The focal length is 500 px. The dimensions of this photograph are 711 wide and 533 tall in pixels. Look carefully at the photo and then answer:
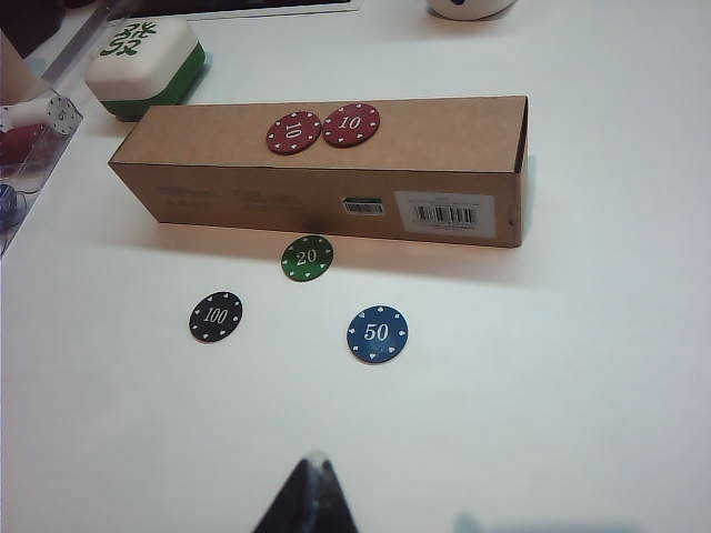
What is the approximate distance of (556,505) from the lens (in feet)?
0.79

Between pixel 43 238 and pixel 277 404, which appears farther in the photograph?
pixel 43 238

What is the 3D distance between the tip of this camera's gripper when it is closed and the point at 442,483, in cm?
18.4

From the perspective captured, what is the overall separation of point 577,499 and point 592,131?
24.7 centimetres

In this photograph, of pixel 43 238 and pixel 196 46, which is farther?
pixel 196 46

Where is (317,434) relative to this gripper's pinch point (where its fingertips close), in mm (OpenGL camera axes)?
(-17, -59, -192)

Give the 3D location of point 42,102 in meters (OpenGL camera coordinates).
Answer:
(-0.321, 0.163, -0.510)

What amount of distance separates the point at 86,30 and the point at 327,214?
1.719ft

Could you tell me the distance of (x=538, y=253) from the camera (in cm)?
31.7

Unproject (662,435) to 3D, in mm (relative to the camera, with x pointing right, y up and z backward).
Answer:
(145, -82, -244)

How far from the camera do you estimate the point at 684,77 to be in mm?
368

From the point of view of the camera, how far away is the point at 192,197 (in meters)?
0.38

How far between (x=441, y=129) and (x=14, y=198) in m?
0.41

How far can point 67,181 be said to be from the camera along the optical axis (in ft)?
1.61

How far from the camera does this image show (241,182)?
348 mm

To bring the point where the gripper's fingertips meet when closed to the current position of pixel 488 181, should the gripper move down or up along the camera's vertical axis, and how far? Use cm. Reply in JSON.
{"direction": "up", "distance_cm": 8.4}

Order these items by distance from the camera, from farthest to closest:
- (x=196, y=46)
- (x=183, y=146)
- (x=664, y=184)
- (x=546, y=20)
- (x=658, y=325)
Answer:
(x=196, y=46), (x=546, y=20), (x=183, y=146), (x=664, y=184), (x=658, y=325)

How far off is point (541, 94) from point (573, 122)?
40 mm

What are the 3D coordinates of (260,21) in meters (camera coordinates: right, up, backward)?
(-0.114, 0.274, -0.573)

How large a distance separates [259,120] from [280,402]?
19.4cm

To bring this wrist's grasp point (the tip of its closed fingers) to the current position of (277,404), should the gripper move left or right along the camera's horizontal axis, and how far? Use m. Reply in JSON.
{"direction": "left", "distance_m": 0.042}

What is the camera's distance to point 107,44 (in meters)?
0.50

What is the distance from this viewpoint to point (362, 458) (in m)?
0.27

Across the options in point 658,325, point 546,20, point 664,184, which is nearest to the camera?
point 658,325

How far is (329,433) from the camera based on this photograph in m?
0.29

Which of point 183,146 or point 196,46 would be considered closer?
point 183,146

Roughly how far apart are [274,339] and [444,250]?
0.13m
